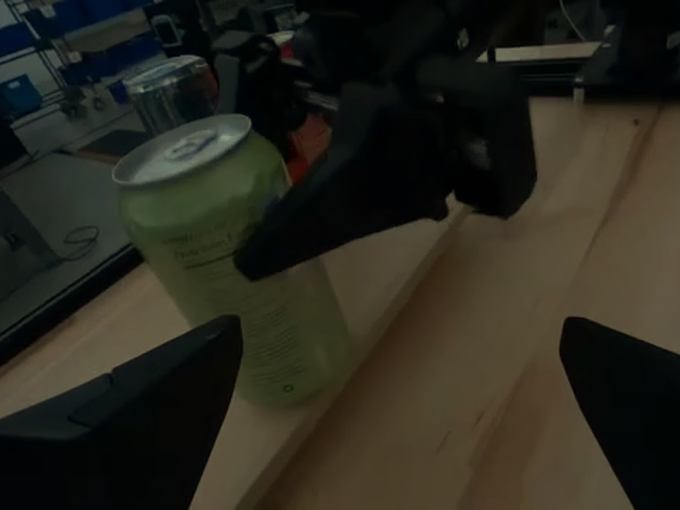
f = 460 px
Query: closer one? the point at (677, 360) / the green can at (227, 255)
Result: the point at (677, 360)
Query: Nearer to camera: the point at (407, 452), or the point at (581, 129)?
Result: the point at (407, 452)
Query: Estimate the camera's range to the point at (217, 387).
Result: 9.4 centimetres
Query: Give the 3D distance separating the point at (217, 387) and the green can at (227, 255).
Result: 8.0 centimetres
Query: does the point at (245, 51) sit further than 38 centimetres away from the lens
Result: no
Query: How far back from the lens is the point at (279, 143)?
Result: 24.2 centimetres
